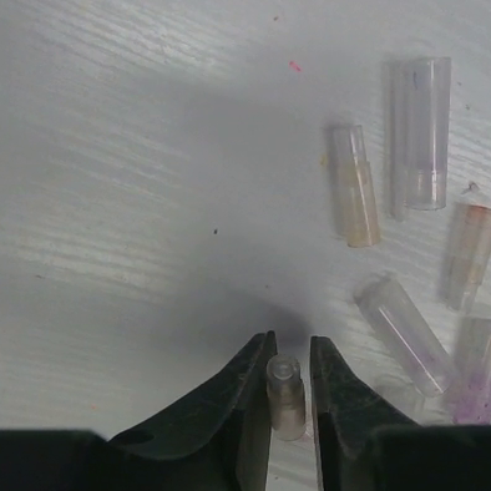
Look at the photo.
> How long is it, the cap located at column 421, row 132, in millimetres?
~40 mm
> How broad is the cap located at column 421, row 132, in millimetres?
~15 mm
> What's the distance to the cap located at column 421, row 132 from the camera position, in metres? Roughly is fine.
~0.14 m
